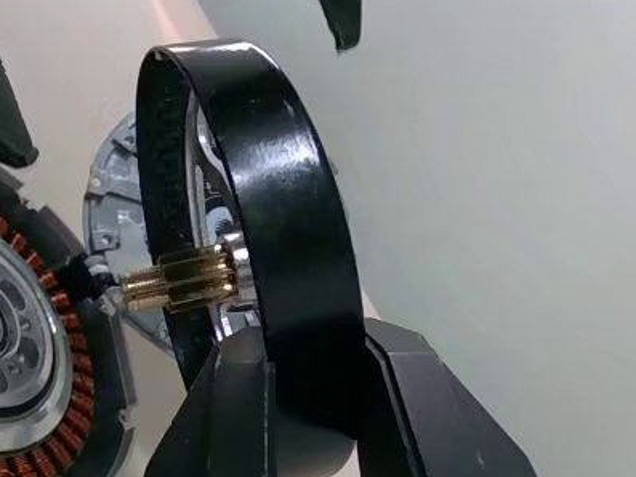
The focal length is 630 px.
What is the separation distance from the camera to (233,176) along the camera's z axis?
0.083m

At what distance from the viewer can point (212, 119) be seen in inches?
3.45

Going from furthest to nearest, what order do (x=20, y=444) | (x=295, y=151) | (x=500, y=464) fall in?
(x=20, y=444)
(x=295, y=151)
(x=500, y=464)

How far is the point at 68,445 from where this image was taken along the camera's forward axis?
139 mm

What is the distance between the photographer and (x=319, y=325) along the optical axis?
84 millimetres

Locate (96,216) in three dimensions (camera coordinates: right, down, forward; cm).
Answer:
(-6.5, -0.6, 18.0)

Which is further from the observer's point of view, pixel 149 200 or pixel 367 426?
pixel 149 200

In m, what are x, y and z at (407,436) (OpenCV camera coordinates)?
(0.009, 0.021, 0.067)

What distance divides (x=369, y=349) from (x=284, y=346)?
0.037 feet

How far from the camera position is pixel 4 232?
0.525ft

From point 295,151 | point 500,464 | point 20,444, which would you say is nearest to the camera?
point 500,464

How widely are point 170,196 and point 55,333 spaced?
46 mm

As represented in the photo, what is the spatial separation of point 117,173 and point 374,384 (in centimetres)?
13.2

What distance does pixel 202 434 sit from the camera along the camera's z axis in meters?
0.066

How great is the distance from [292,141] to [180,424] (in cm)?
4.2

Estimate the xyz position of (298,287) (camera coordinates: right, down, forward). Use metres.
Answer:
(-0.003, 0.006, 0.083)

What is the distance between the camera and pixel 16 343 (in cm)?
13.9

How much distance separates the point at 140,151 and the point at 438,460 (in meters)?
0.110

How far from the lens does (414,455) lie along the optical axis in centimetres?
6.5

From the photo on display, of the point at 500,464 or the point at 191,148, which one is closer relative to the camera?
the point at 500,464

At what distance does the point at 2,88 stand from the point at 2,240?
0.168 feet

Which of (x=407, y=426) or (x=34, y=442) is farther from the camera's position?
(x=34, y=442)

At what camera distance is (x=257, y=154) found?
0.086 metres
